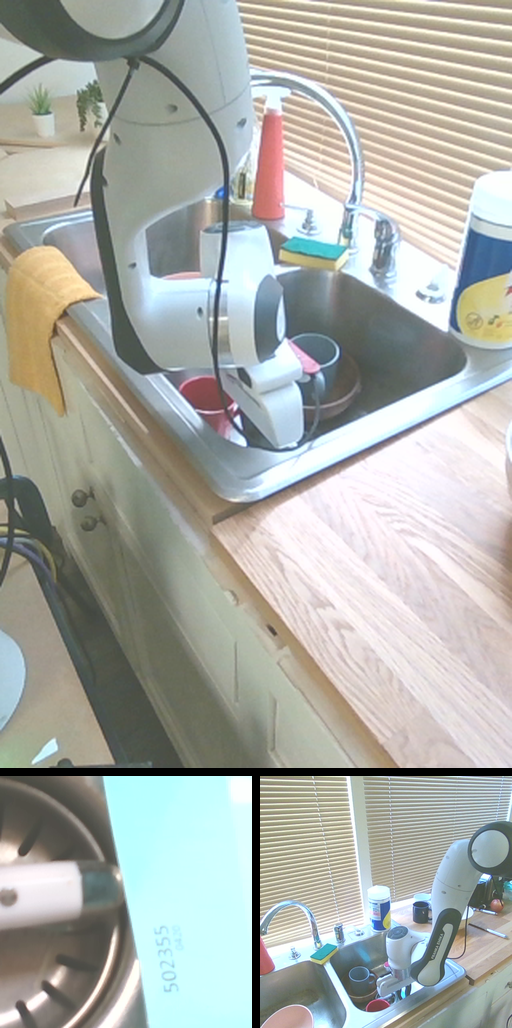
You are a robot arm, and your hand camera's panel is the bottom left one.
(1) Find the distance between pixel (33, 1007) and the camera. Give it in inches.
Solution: Pixel (33, 1007) lies at roughly 7.6 in from the camera.
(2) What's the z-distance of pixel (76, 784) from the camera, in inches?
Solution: From where the picture was taken, pixel (76, 784) is about 7.4 in away.
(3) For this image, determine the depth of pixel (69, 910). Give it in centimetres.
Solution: From the viewpoint of this photo, pixel (69, 910) is 17.5 cm away.
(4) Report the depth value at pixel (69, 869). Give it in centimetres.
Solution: Pixel (69, 869) sits 17.5 cm from the camera.
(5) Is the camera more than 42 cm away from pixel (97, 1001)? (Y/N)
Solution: N.
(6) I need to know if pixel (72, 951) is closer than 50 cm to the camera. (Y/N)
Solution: Y.
